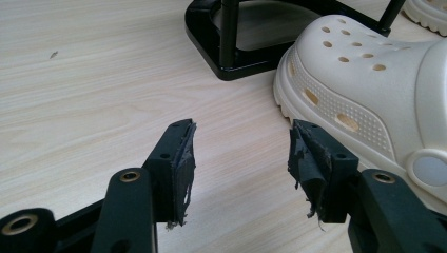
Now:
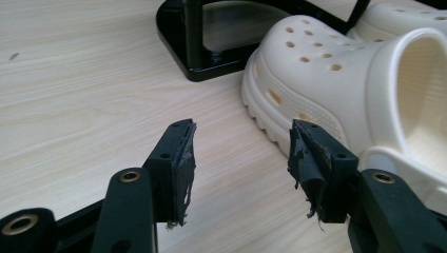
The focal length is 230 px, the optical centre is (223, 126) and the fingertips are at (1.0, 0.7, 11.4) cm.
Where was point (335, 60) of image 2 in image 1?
[378, 60]
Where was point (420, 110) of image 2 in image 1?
out of view
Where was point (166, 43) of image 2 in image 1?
[195, 42]
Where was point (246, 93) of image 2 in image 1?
[279, 92]
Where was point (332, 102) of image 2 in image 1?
[376, 103]
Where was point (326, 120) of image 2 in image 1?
[368, 121]
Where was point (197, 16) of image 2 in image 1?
[233, 15]
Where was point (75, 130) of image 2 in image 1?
[113, 125]
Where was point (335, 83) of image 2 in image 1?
[379, 84]
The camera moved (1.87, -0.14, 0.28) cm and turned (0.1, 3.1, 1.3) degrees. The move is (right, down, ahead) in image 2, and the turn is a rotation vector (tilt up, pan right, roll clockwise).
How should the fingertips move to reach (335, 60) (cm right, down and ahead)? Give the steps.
In image 1: (378, 60)
Lens distortion: small
Corrected for the turn = (378, 60) rotated by (-0.1, -3.1, -1.3) degrees = (359, 59)
Parallax in x = 359 - 335 = 24 px
Pixels from centre = 359 - 223 = 136 px
Depth = (focal length * move right - pixels from centre * move ahead) / parallax = (230 * 1.87 - 136 * 0.28) / 24 = (430.1 - 38.08) / 24 = 392.02 / 24 = 16.3 cm
Right of the camera = (x - centre x) * depth / focal length = (335 - 223) * 16.3 / 230 = 7.9 cm
Down from the camera = (y - centre y) * depth / focal length = (60 - 126) * 16.3 / 230 = -4.7 cm
Offset = (right, down, depth) - fingertips = (7.9, -4.7, 16.3) - (1.0, 0.7, 11.4) = (6.9, -5.4, 4.9) cm
Would the fingertips close on that exact spot? no
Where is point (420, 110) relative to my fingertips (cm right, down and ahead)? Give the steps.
In image 1: out of view, so can't triangulate
Depth by eye ~ 17.7 cm
Right of the camera ~ 15.3 cm
Down from the camera ~ -1.3 cm
Offset = (right, down, depth) - fingertips = (15.3, -1.3, 17.7) - (1.0, 0.7, 11.4) = (14.3, -2.0, 6.3) cm
Would the fingertips close on that exact spot? no
